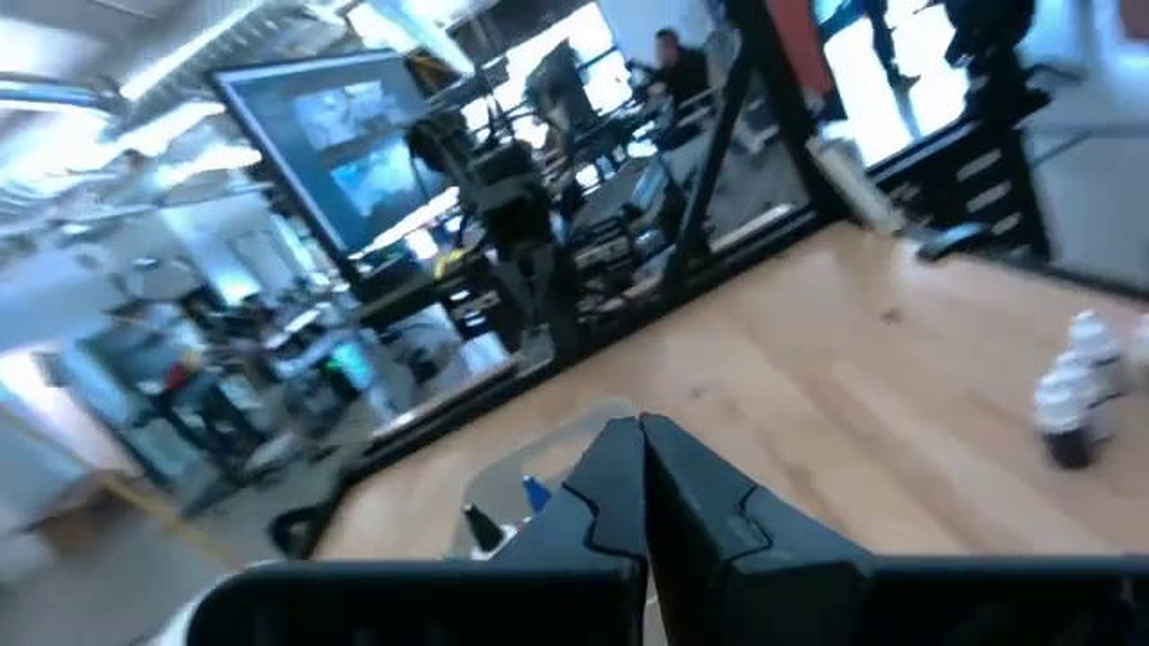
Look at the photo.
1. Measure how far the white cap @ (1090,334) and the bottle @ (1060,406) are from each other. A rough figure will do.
~6 centimeters
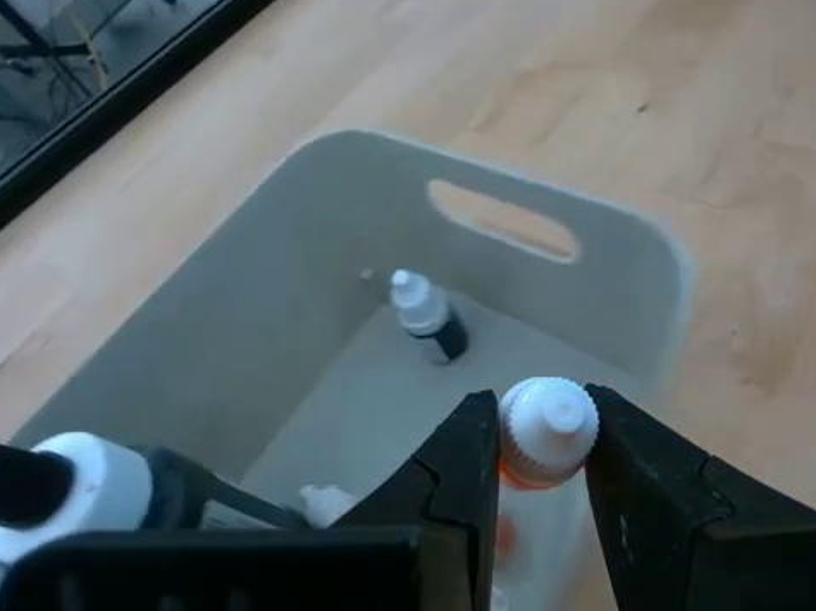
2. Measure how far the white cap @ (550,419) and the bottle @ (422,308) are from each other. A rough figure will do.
~11 centimeters
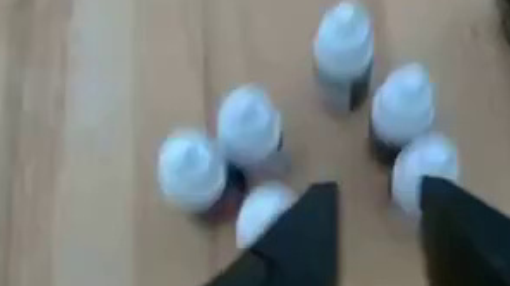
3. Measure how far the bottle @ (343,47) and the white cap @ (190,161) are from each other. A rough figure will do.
~5 centimeters
